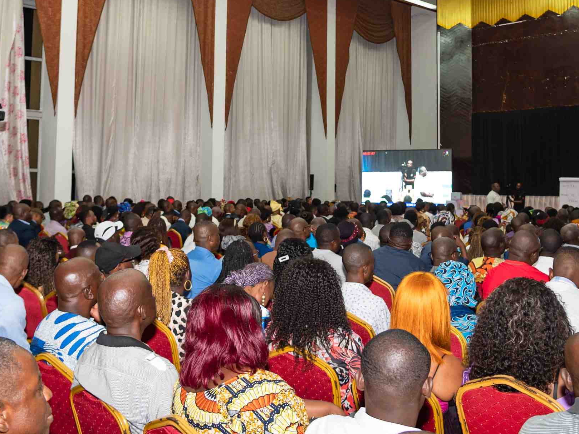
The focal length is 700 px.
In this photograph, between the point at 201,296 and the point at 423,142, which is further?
the point at 423,142

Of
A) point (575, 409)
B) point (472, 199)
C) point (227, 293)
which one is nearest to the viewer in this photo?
point (575, 409)

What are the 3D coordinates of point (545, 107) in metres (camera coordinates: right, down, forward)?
(6.14, -2.64, 16.63)

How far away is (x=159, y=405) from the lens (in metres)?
2.25

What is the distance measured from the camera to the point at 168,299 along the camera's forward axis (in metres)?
3.74

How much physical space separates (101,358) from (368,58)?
53.0 feet

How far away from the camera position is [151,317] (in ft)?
8.79

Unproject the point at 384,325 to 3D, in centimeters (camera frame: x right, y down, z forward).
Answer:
(49, 56, 364)

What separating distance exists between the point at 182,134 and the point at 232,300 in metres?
12.4

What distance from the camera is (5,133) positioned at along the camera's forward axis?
11940 mm

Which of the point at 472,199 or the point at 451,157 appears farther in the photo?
the point at 472,199

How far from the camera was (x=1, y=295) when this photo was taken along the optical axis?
137 inches

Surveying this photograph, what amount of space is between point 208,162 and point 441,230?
9185 mm

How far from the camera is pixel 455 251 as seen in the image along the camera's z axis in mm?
4901

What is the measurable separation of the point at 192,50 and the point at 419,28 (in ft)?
23.2

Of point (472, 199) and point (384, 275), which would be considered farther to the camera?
point (472, 199)

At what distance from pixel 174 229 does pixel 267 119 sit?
28.8 ft

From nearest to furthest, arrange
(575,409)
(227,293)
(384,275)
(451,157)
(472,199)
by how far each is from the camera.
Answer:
(575,409) → (227,293) → (384,275) → (451,157) → (472,199)

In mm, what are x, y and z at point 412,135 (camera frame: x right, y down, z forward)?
(3296, -2194, 18692)

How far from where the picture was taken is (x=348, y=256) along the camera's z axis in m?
3.83

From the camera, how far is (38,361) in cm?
262

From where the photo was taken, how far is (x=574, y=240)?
19.3 ft

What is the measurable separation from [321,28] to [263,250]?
1131 cm
